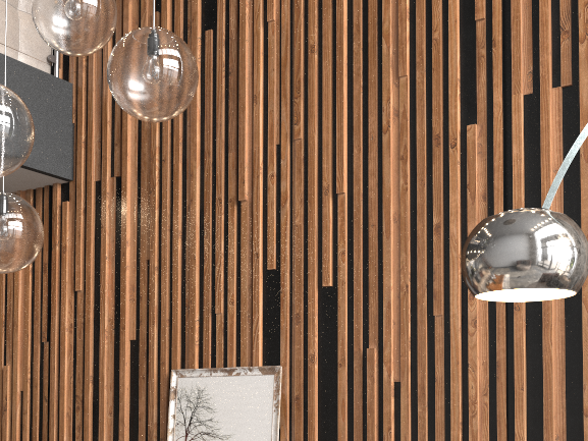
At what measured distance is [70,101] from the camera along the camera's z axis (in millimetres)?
5676

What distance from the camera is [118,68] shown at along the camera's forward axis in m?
2.36

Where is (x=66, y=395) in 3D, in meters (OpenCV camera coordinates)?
(-1.38, 1.06, 5.32)

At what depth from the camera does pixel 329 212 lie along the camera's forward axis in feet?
14.9

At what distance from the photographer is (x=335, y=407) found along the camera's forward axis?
432 centimetres

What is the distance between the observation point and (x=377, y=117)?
4.51 m

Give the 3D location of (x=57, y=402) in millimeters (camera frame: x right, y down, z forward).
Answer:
(-1454, 1108, 5357)

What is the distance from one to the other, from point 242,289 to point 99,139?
147 cm

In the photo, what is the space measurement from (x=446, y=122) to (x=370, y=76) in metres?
0.49

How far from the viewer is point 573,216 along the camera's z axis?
390 cm

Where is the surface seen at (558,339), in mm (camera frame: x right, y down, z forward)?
(1133, 507, 3803)

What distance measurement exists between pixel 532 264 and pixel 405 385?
2.08m

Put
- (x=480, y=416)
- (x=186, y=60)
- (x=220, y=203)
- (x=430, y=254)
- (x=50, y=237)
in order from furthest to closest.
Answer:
(x=50, y=237) → (x=220, y=203) → (x=430, y=254) → (x=480, y=416) → (x=186, y=60)

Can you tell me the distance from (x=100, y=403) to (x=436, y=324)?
214cm

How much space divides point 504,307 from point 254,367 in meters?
1.35

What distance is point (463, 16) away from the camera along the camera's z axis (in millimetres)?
4371

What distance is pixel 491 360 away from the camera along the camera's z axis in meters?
3.95

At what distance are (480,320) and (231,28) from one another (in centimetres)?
218

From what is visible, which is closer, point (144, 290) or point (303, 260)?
point (303, 260)

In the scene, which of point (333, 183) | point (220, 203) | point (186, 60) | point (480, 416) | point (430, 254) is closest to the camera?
point (186, 60)

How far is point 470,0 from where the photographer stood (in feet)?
14.3

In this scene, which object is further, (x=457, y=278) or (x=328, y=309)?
(x=328, y=309)

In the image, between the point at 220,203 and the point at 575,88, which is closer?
the point at 575,88
